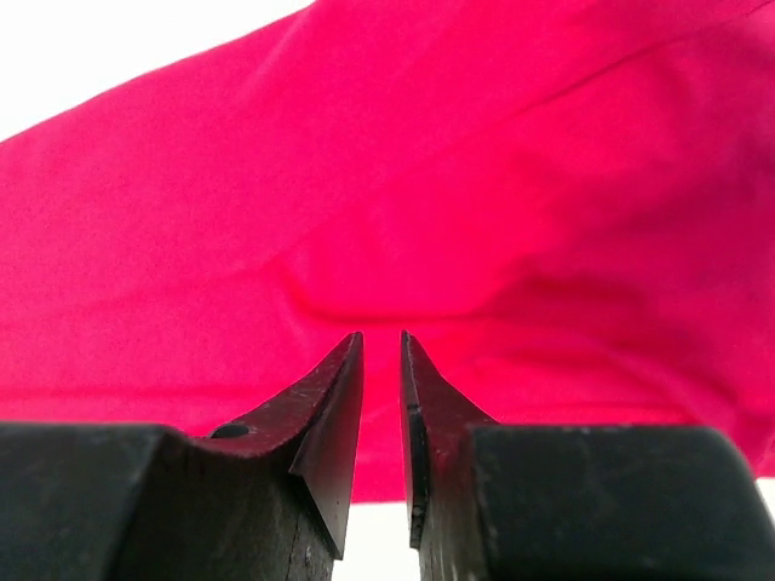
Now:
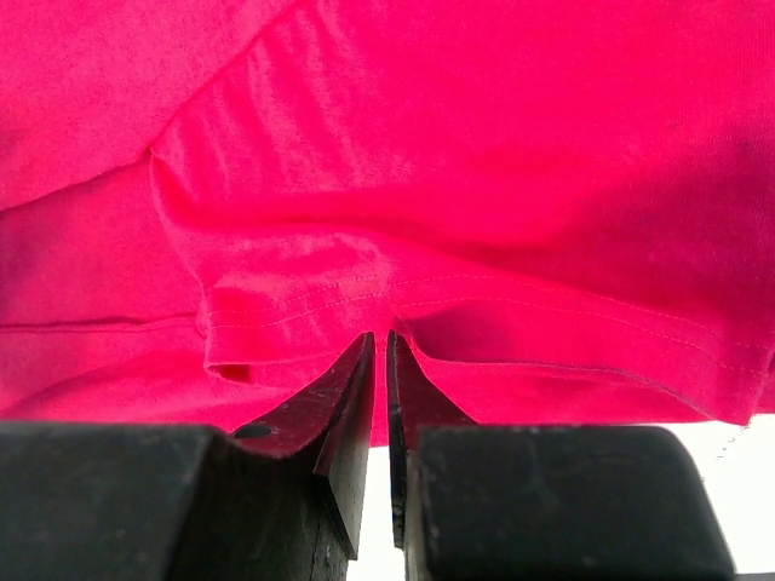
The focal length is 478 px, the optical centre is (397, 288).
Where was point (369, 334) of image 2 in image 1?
moved
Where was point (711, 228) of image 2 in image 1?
[728, 344]
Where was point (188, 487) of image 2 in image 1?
on the gripper
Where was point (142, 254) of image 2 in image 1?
[247, 336]
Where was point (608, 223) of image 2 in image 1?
[651, 336]
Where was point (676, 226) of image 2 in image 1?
[702, 342]
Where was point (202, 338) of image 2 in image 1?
hidden
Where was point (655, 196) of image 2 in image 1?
[687, 319]
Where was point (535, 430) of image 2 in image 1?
on the gripper
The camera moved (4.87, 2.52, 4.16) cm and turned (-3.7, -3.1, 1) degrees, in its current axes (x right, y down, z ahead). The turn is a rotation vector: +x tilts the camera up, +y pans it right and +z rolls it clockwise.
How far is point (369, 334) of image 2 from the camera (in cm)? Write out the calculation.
Same point in image 1: it moved, so can't triangulate
Depth ≈ 14.9 cm
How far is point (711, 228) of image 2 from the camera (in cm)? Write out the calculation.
Same point in image 1: (728, 344)
Lens distortion: small
With the camera's turn undone = (728, 344) rotated by (3.7, 3.1, -1) degrees = (767, 308)
Disparity in y = 308 − 228 = 80 px
Pixels from centre = 308 − 288 = 20 px
Depth = (focal length × move down − pixels from centre × move ahead) ÷ disparity = (478 × 2.52 − 20 × 4.16) ÷ 80 = (1204.56 − 83.2) ÷ 80 = 1121.36 ÷ 80 = 14.0 cm
